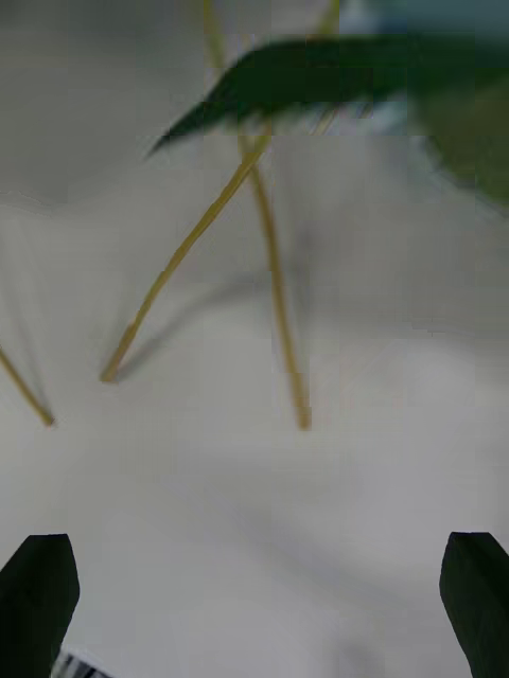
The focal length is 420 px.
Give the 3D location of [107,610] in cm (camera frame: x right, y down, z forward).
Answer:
(-8.0, 15.3, 23.4)

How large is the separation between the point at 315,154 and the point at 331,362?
7.0 centimetres

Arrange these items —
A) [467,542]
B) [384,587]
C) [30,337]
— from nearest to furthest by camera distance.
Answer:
[467,542] < [384,587] < [30,337]

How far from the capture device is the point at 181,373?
17.1 cm

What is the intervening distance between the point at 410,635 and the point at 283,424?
4.14 inches

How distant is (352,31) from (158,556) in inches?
9.02

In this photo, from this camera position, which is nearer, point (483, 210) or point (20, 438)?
point (483, 210)

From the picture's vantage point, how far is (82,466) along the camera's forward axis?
20.6cm

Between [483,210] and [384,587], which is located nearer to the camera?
[483,210]

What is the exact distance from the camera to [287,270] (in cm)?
14.5

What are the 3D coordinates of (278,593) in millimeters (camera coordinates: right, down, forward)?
(13, 116, 188)

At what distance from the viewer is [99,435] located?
196 mm

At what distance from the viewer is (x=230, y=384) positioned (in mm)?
165

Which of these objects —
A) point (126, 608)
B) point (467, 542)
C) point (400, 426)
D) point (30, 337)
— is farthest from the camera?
point (126, 608)

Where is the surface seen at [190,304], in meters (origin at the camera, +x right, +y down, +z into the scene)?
(-0.023, -0.014, 0.161)

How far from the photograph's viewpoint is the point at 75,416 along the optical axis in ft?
0.649

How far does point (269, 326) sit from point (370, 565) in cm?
10.6

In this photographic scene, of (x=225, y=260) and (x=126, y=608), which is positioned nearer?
(x=225, y=260)

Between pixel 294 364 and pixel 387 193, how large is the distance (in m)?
0.066

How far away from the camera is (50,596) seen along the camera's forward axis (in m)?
0.084

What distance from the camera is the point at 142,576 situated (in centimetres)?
21.5

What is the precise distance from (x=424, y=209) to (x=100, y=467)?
0.587 ft

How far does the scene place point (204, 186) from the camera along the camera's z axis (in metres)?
0.146
